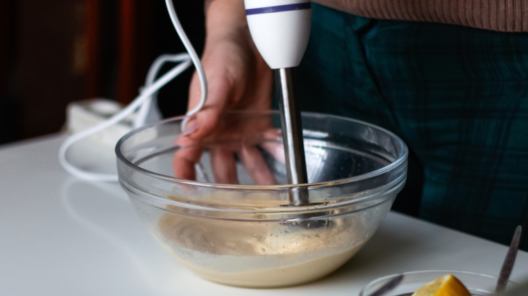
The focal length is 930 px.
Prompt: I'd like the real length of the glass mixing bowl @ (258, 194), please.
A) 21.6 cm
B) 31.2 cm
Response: A) 21.6 cm

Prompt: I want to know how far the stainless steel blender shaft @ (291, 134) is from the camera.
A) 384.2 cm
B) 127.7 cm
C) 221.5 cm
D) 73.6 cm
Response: D) 73.6 cm

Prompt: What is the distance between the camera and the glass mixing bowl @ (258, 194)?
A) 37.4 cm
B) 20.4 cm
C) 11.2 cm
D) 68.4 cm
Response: D) 68.4 cm

